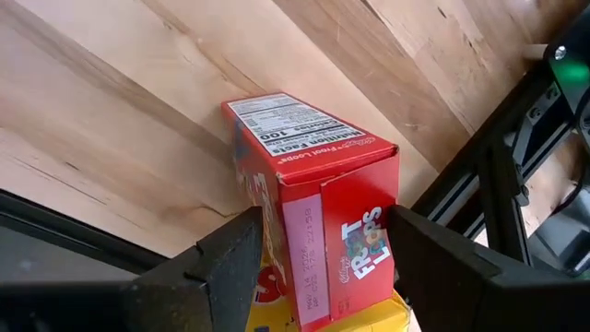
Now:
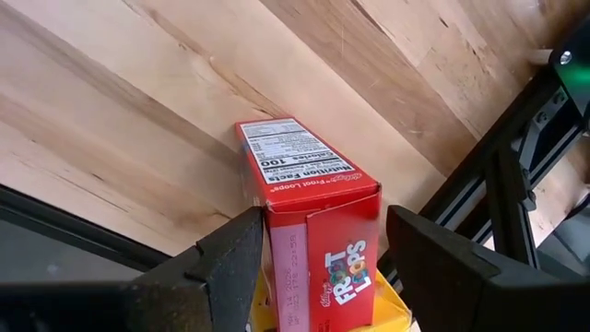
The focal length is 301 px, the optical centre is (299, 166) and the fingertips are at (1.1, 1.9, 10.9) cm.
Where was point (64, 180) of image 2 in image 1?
[35, 169]
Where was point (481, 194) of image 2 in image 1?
[473, 189]
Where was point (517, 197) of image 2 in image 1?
[510, 193]
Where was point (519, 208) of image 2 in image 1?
[512, 204]
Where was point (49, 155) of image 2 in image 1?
[17, 141]
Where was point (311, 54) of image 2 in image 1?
[304, 39]
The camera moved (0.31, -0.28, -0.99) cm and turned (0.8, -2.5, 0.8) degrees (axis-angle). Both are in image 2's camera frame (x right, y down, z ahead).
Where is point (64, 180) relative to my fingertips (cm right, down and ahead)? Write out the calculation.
In image 1: (35, 169)
Lens distortion: small
Without the rotation = (35, 169) rotated by (-0.8, 2.5, -0.8) degrees = (57, 176)
Disparity in x = 57 - 64 = -7 px, too small to triangulate
Depth ≈ 18.5 cm
Right of the camera ≈ -14.6 cm
Down from the camera ≈ 0.9 cm
Offset = (right, down, depth) - fingertips = (-14.6, 0.9, 18.5) - (1.1, 1.9, 10.9) = (-15.7, -1.0, 7.6) cm
Between the fingers? no
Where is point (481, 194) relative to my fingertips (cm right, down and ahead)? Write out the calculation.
In image 1: (473, 189)
Lens distortion: small
Without the rotation = (473, 189) rotated by (-0.8, 2.5, -0.8) degrees = (492, 191)
Disparity in x = 492 - 481 = 11 px
Pixels from centre = 492 - 299 = 193 px
Depth = (focal length · move right - pixels from centre · move ahead) / disparity = (301 · 0.31 - 193 · (-0.99)) / 11 = (93.31 - (-191.07)) / 11 = 284.38 / 11 = 25.9 cm
Right of the camera ≈ 15.9 cm
Down from the camera ≈ 2.4 cm
Offset = (right, down, depth) - fingertips = (15.9, 2.4, 25.9) - (1.1, 1.9, 10.9) = (14.8, 0.5, 15.0) cm
Between the fingers? no
